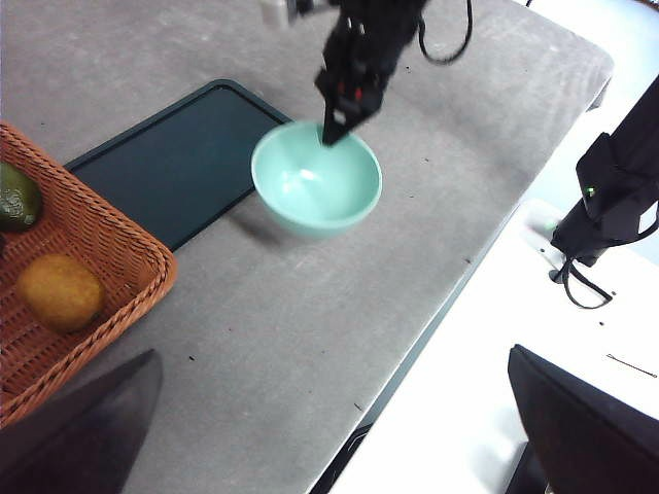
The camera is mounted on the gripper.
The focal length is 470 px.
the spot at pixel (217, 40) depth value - 27 inches
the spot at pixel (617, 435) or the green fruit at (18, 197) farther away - the green fruit at (18, 197)
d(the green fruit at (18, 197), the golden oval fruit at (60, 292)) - 5 inches
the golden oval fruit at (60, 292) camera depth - 15 inches
